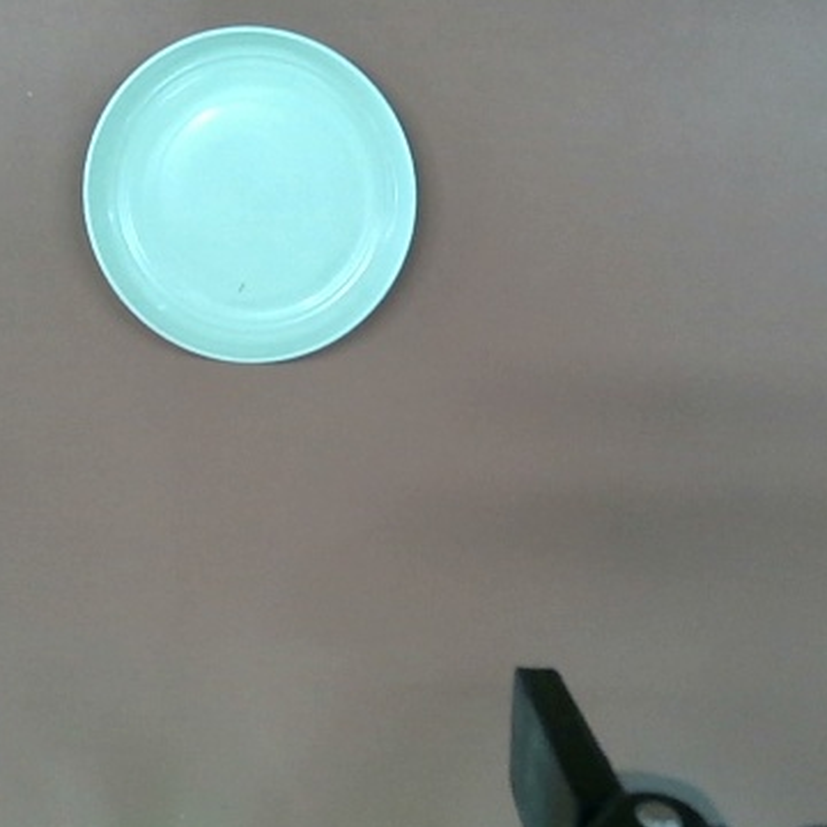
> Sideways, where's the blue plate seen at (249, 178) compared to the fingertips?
left: 1.1 inches
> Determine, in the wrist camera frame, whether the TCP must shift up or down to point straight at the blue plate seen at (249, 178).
up
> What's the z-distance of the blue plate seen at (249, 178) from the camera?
21.6 inches
